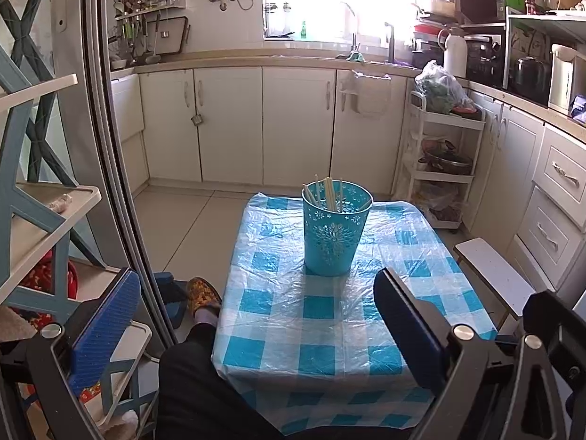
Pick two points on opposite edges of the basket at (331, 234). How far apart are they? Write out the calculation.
True size: about 10.9 cm
Edges: (304, 230), (363, 228)
Size in pixels = sqrt((363 - 304)^2 + (230 - 228)^2) = 59 px
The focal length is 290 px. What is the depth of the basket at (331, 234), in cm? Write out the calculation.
Distance = focal length * true size / size in pixels = 290 * 10.9 / 59 = 53.6 cm
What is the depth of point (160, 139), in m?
1.649
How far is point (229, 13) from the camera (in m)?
1.702
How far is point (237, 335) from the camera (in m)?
0.425
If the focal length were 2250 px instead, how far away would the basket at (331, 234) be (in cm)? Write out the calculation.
Distance = focal length * true size / size in pixels = 2250 * 10.9 / 59 = 415.7 cm
